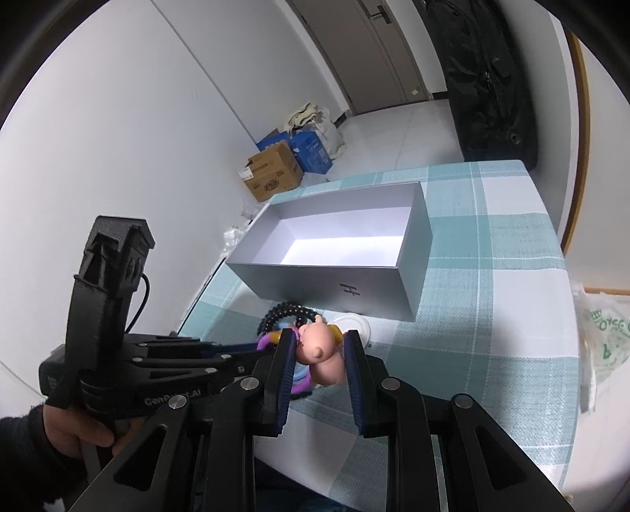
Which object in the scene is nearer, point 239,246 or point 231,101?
point 239,246

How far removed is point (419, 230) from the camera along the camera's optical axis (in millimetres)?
177

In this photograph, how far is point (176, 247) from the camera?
3.192 ft

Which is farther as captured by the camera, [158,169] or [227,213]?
[227,213]

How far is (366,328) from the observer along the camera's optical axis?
189mm

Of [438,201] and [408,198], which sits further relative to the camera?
[438,201]

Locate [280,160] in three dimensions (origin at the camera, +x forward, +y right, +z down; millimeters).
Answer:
(1086, -199, -550)

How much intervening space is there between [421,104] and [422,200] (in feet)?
7.728

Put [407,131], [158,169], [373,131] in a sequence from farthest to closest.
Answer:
1. [373,131]
2. [407,131]
3. [158,169]

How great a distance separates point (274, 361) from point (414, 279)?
117mm

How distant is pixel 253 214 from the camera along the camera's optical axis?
1.243m

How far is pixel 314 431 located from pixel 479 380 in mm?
121

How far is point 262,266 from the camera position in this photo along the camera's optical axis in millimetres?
206

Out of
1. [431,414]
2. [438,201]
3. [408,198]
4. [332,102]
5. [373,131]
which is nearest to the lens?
[431,414]

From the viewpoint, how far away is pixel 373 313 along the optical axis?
7.42 inches

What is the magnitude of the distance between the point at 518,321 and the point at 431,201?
0.170 m

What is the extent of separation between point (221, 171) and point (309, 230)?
109.3 cm

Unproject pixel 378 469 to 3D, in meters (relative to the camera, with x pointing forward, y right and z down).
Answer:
(0.114, 0.037, 0.125)

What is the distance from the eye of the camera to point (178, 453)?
0.042m

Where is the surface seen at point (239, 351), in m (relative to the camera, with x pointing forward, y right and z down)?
(0.174, -0.063, 0.060)

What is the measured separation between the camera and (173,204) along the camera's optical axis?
0.938 meters

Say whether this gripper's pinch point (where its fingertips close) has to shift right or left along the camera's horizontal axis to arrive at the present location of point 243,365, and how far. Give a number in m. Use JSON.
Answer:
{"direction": "left", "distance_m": 0.054}

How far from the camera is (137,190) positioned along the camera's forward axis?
78.1 centimetres

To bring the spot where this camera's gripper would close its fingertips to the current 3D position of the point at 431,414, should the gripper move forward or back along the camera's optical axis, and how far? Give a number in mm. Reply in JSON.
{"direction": "back", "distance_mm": 67}

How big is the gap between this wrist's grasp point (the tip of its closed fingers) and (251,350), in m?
0.077

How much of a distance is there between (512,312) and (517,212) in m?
0.116

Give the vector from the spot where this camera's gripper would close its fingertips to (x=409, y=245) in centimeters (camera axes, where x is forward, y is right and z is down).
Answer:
(2.4, 5.7, -5.5)
